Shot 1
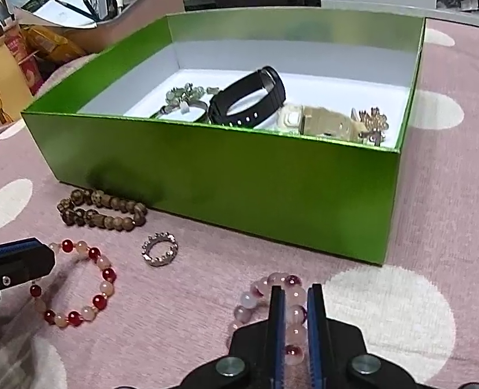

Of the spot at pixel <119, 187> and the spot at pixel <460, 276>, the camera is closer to the spot at pixel <460, 276>.
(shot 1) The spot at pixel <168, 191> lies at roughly 213 millimeters from the camera.
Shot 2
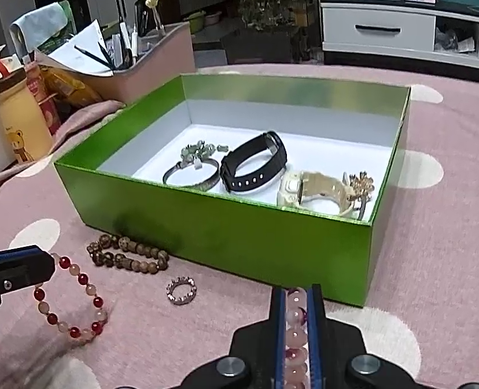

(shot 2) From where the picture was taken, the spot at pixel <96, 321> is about 234 millimeters away.
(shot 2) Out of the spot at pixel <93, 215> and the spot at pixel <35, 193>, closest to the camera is the spot at pixel <93, 215>.
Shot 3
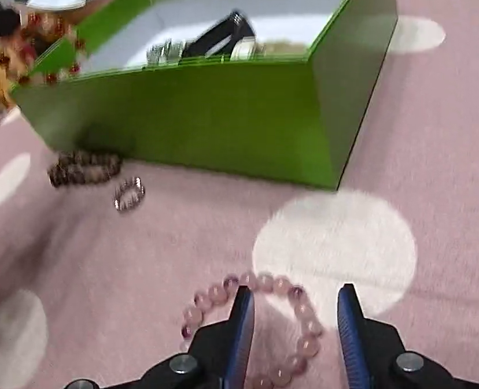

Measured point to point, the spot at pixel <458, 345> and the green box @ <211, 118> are 144 millimeters apart.
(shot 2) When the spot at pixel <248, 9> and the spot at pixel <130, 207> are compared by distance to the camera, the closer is the spot at pixel <130, 207>.
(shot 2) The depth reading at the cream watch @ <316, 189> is 297 millimeters.
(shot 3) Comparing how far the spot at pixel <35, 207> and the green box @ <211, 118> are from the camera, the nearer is the green box @ <211, 118>.
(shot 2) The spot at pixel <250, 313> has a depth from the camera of 227 millimeters.
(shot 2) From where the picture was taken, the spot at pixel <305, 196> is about 306 millimeters away.
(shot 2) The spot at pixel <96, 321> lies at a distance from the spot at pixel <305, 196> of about 200 millimeters.
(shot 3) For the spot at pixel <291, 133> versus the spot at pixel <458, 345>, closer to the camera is the spot at pixel <458, 345>.
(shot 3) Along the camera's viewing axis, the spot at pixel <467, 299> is 114 millimeters out.
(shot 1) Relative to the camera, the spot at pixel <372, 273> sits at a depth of 171 millimeters.
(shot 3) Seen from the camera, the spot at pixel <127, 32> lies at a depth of 355 millimeters.
